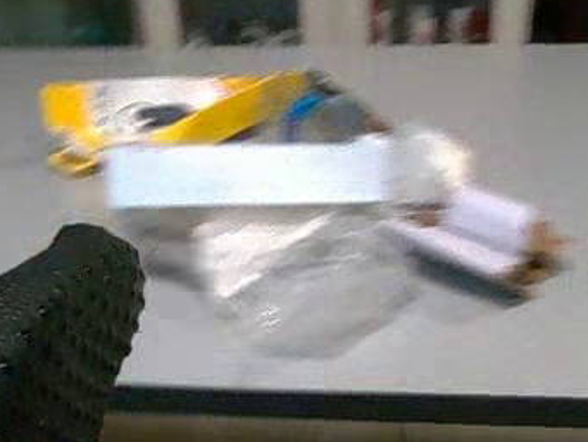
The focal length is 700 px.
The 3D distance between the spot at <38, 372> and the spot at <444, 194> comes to 0.37m.
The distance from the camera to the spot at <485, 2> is 1.29m.
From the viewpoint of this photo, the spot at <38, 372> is 0.07m away.
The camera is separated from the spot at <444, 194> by 0.42m.
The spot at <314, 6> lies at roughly 1.29m from the camera.
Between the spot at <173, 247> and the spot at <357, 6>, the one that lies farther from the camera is the spot at <357, 6>.
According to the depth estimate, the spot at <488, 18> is 1.29m from the camera.
